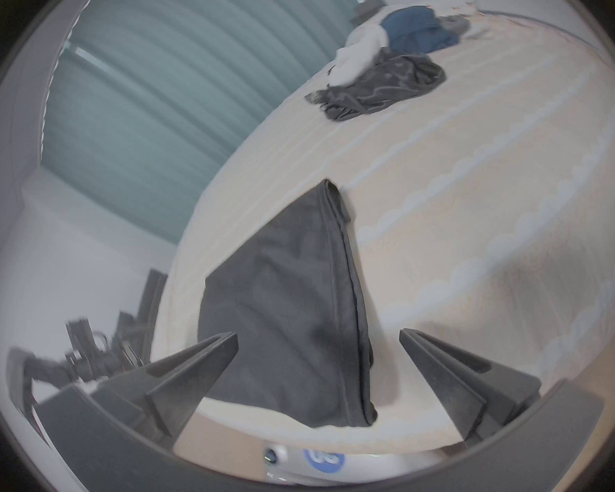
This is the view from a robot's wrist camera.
[request] The spot at pixel (462, 209) and the spot at pixel (389, 226): which is further from the camera?
[reply] the spot at pixel (389, 226)
[request] What's the z-distance of the spot at pixel (189, 152) from the camera? Roughly is fine.
[reply] about 54 in
[request] What distance separates the spot at pixel (305, 329) from the camera? Roughly is fine.
[reply] about 6 in
[request] I need to know which of the spot at pixel (163, 348) and the spot at pixel (289, 244) is farther from the camera.
[reply] the spot at pixel (163, 348)
[request] Please estimate how far the spot at pixel (289, 244) lies from the spot at pixel (241, 187). Roughly is fine.
[reply] about 16 in
